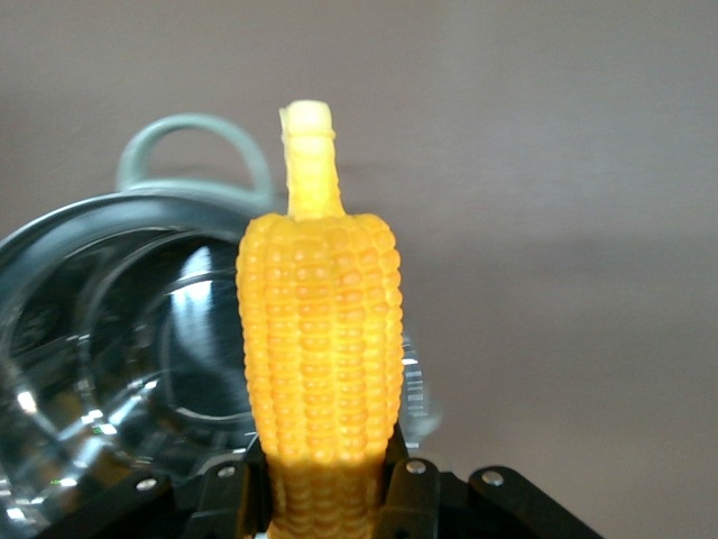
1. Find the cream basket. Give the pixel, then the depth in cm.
I can't see the cream basket here.
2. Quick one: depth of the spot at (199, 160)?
Estimated at 32.6 cm.
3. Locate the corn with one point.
(320, 338)
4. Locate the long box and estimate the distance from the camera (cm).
I can't find the long box in this picture.
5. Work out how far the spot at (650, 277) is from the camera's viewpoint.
The spot at (650, 277) sits about 34.2 cm away.
